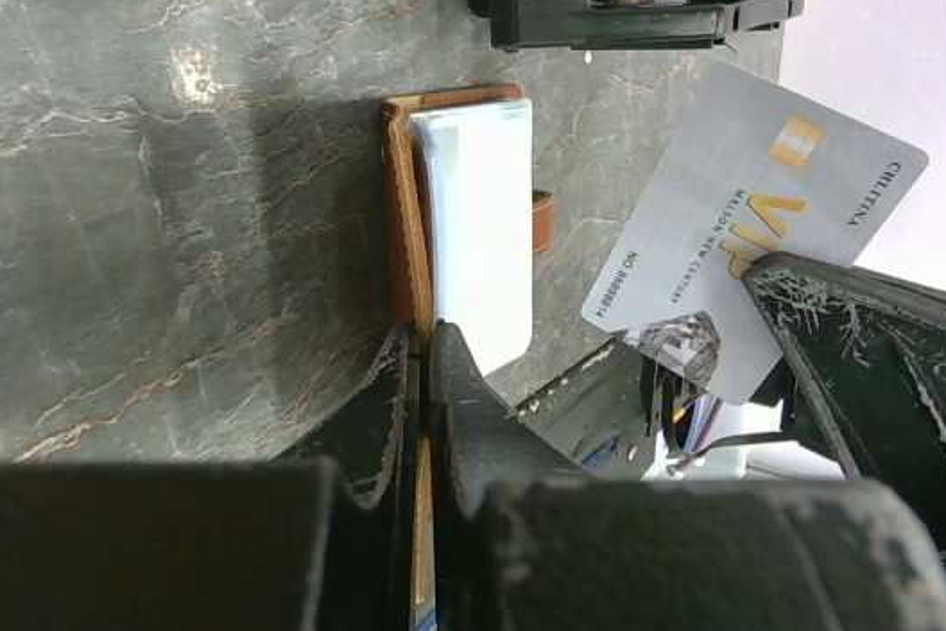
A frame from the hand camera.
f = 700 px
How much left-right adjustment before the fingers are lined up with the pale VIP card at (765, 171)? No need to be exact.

Right: 3 inches

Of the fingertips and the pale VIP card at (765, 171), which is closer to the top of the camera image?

The pale VIP card at (765, 171)

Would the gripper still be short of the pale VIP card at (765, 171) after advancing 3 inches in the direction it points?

No

